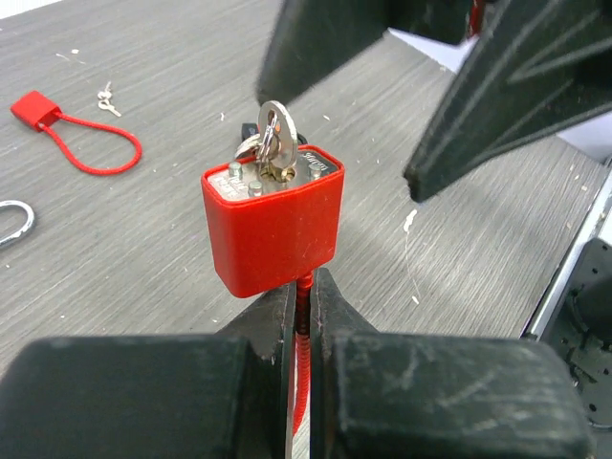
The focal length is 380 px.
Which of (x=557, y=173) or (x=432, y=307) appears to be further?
(x=557, y=173)

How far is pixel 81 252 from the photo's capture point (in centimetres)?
33.2

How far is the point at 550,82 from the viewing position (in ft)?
0.353

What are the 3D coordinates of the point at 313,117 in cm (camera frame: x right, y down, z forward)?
(0.9, -14.2, 46.5)

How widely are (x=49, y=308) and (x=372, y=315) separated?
0.274 m

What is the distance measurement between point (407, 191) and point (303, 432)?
26.9cm

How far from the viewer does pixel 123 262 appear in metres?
0.333

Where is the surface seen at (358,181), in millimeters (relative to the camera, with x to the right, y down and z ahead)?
(58, -56, 422)

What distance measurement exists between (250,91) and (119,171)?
191mm

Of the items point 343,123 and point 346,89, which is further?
point 346,89

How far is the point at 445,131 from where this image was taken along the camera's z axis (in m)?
0.094

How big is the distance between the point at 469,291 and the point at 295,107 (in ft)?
0.963

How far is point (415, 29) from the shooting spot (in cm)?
16.3

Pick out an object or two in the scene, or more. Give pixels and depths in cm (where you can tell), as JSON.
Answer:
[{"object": "small silver key", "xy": [274, 129], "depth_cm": 9.1}, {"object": "small red plastic-cased padlock", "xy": [273, 229], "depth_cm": 9.0}, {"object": "thin red cable", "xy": [304, 320]}]

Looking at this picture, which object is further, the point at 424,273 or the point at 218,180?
the point at 424,273

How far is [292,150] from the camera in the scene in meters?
0.089

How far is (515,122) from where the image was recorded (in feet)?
0.361

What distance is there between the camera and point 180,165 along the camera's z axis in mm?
397
